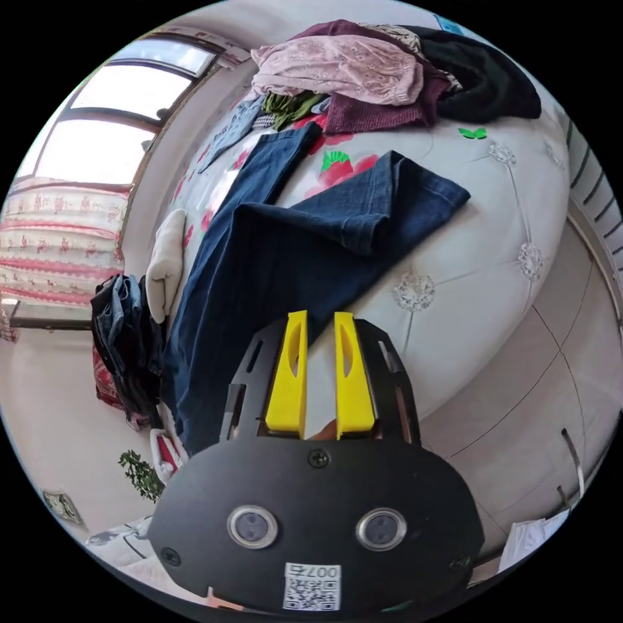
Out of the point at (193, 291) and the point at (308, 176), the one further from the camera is the point at (193, 291).
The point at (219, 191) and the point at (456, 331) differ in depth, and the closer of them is the point at (456, 331).
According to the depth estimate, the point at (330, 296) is seven inches from the camera.
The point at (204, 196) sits twenty inches from the camera.
